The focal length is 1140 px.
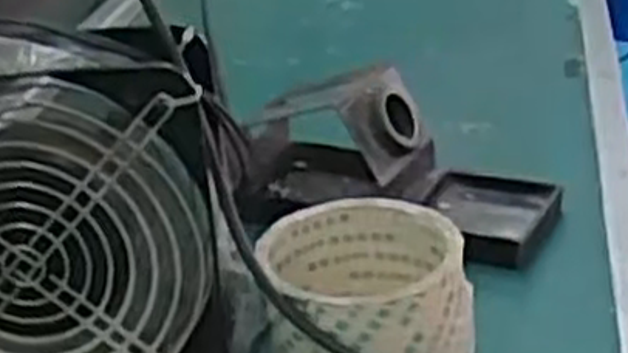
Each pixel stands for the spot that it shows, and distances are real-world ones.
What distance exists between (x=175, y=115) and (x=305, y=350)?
10.8cm

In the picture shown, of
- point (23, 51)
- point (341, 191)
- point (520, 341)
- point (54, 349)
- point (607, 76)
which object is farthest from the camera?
point (607, 76)

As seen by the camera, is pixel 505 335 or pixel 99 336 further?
pixel 505 335

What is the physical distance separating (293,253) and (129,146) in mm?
114

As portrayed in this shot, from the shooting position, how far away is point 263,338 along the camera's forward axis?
0.46m

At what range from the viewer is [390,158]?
58.7 centimetres

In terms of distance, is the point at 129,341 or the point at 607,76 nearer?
the point at 129,341

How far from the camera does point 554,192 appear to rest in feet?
1.97

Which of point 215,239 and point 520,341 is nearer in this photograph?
point 215,239

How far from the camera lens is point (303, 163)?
67.5 cm

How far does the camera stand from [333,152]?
0.66m

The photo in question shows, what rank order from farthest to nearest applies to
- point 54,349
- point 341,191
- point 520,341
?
1. point 341,191
2. point 520,341
3. point 54,349

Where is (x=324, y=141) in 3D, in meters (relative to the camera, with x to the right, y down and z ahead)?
(0.006, -0.020, 0.663)

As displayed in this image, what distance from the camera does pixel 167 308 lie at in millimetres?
448

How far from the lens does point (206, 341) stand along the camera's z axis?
1.503 ft

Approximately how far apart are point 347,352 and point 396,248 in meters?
0.08

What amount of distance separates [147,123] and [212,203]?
4.5 cm

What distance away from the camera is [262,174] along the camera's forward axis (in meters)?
0.68

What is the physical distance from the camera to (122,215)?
1.406 feet

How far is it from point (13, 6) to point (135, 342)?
0.82 meters

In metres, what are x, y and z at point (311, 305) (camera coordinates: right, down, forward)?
(-0.001, 0.049, 0.436)

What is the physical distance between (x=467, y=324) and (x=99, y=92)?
17.6 centimetres

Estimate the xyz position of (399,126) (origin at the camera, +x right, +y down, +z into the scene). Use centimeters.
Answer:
(4.4, -2.6, 59.2)
